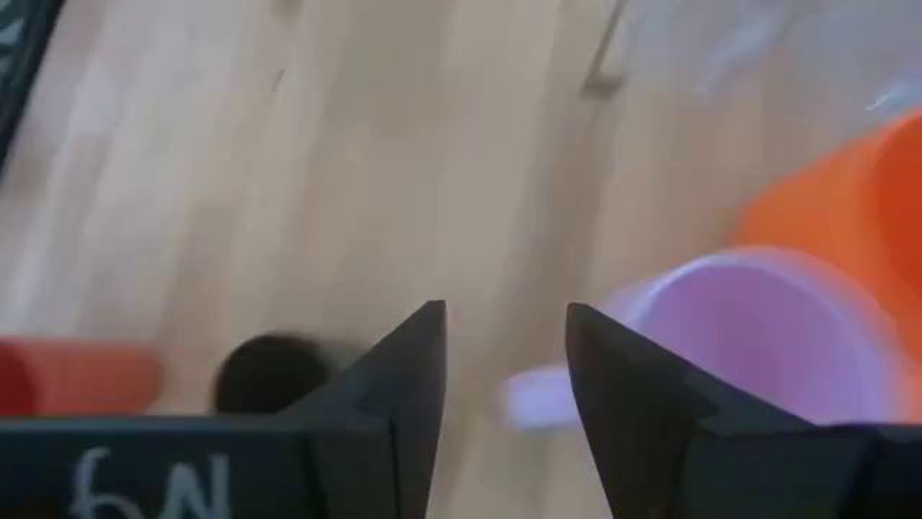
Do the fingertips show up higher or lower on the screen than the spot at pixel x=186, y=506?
In the camera image, the fingertips appear higher than the spot at pixel x=186, y=506.
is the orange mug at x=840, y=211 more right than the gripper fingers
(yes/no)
Yes
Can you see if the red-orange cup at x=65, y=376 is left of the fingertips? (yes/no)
Yes
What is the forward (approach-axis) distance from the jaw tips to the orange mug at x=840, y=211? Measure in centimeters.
Around 5.8cm forward.
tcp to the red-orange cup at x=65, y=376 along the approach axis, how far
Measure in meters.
About 0.138m.
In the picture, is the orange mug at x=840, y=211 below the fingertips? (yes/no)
No.
